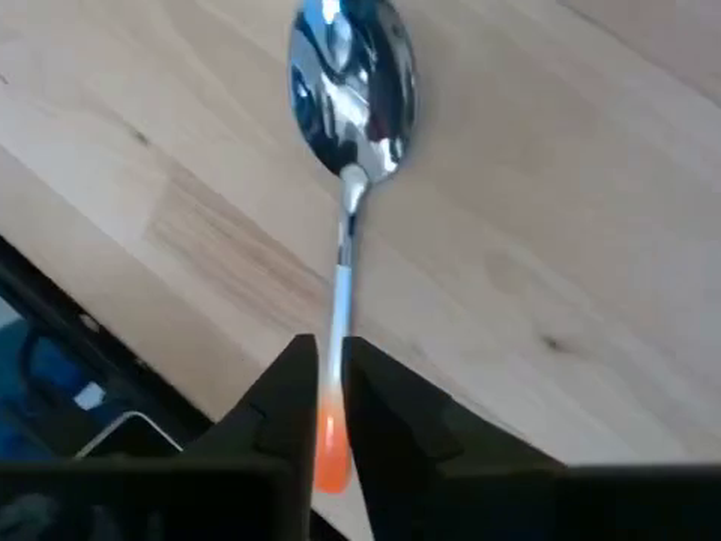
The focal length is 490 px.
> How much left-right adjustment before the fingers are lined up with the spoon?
Right: 0.004 meters.
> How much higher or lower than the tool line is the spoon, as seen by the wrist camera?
Up: 0.066 meters.
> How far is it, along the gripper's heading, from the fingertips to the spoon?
0.034 meters.
